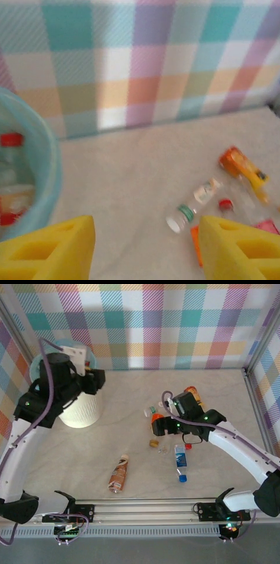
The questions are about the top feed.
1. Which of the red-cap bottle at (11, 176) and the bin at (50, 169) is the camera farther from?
the red-cap bottle
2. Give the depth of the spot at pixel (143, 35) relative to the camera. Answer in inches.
20.0 inches
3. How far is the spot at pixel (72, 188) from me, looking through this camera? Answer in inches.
21.7 inches
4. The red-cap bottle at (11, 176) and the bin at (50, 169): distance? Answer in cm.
14.7 centimeters
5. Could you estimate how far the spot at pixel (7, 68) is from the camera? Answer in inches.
18.4 inches
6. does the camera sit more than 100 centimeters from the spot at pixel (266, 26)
nope
